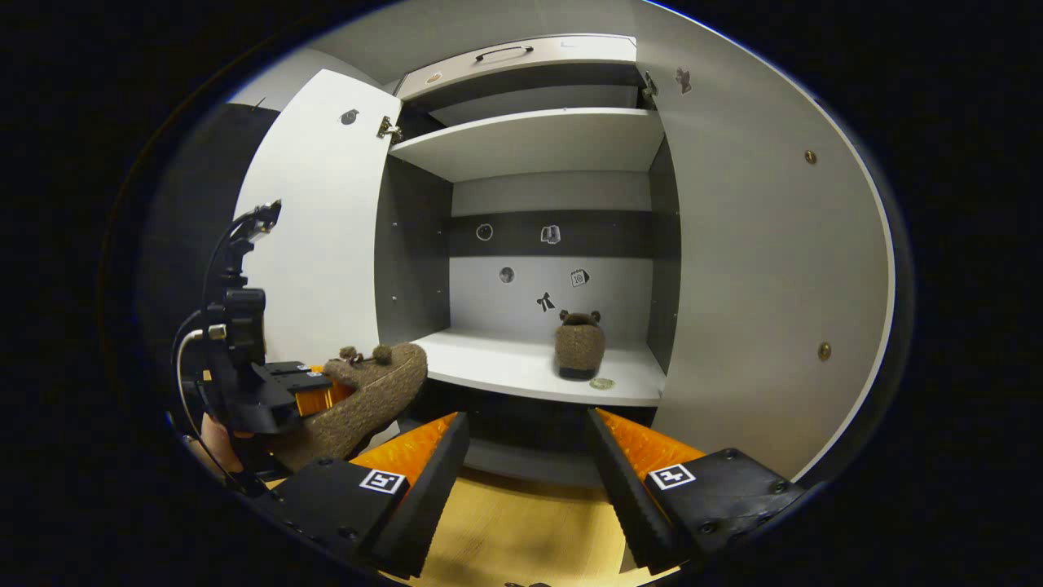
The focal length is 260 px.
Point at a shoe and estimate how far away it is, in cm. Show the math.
Position in the image: (579, 346)
Edges: (554, 345), (605, 345)
Apparent size = 605 - 554 = 51 px
Physical size ≈ 7.5 cm
Distance = focal length · physical size / apparent size = 260 · 7.5 / 51 = 38.2 cm
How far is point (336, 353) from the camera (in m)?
0.324
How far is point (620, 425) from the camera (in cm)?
11.6
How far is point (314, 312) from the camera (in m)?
0.288
